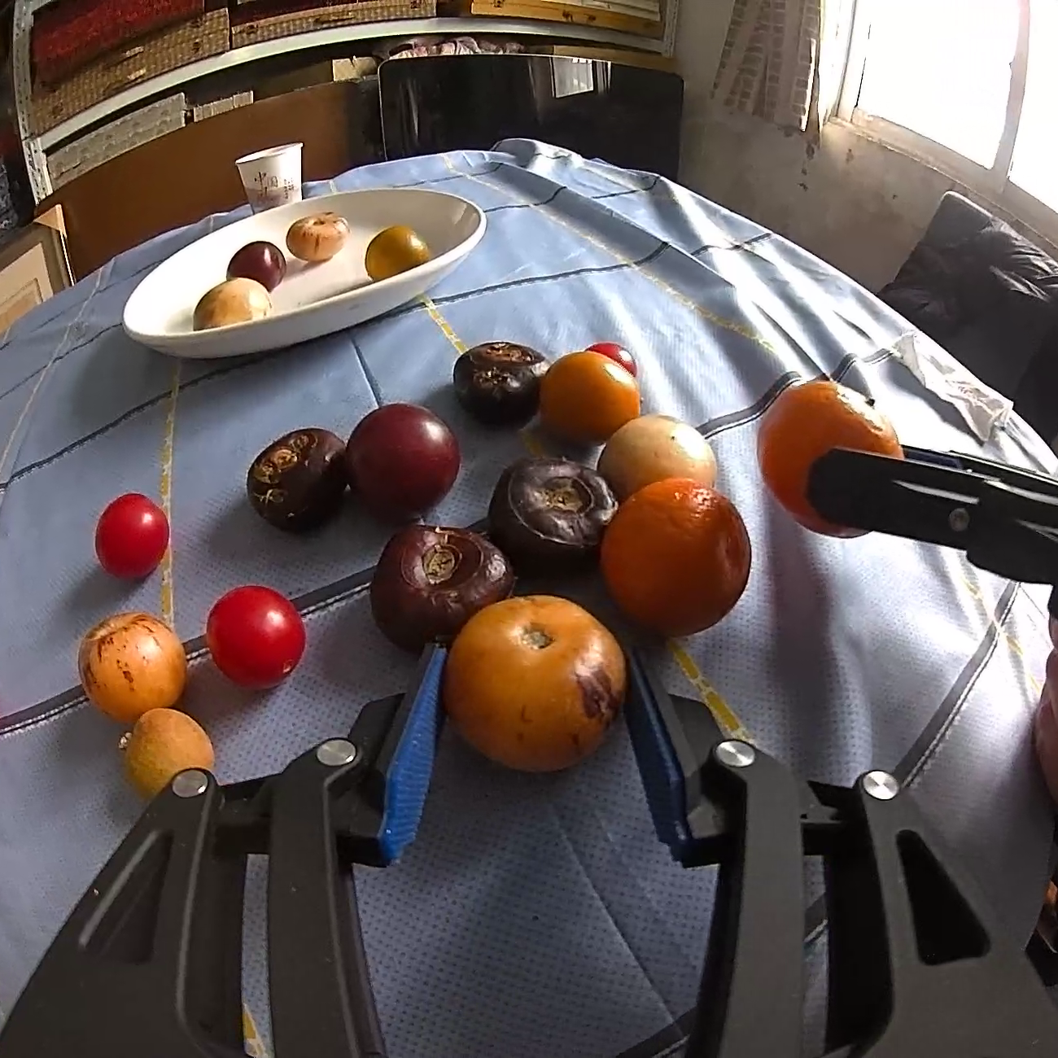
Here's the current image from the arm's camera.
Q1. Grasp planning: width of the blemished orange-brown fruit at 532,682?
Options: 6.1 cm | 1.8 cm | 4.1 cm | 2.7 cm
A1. 4.1 cm

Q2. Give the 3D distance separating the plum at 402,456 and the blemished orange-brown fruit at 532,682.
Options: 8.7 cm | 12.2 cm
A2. 8.7 cm

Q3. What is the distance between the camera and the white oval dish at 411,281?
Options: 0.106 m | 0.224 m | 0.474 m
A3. 0.224 m

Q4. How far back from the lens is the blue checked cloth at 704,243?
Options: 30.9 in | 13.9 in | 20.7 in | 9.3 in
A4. 13.9 in

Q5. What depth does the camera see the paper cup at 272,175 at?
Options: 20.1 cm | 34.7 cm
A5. 34.7 cm

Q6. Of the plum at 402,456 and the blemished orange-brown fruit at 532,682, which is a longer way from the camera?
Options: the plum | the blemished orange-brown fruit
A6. the plum

